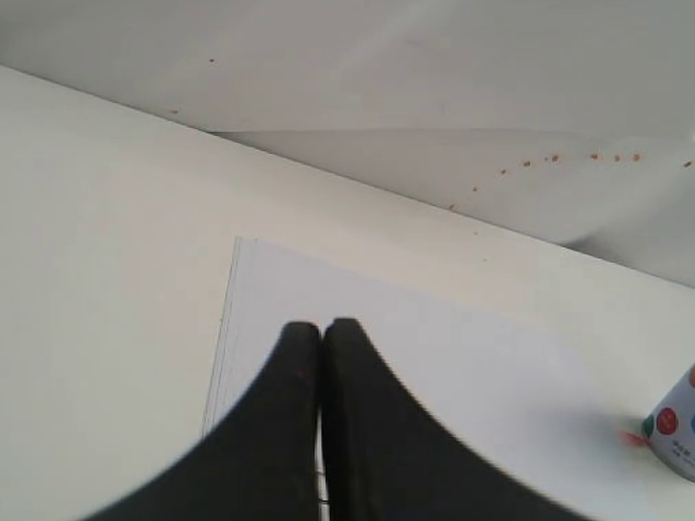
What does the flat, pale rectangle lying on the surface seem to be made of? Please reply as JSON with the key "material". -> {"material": "paper"}
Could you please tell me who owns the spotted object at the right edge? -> The photo can't show that.
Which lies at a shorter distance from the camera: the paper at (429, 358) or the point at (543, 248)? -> Should be the paper at (429, 358).
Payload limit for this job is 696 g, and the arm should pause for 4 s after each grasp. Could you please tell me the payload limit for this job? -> 696 g
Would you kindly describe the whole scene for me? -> Two dark gripper fingers reach in from the bottom over a cream surface with a flat, pale sheet lying on it. A greyish object with coloured spots is partly visible at the right edge. Behind the surface is a pale, creased backdrop marked with small reddish dots.
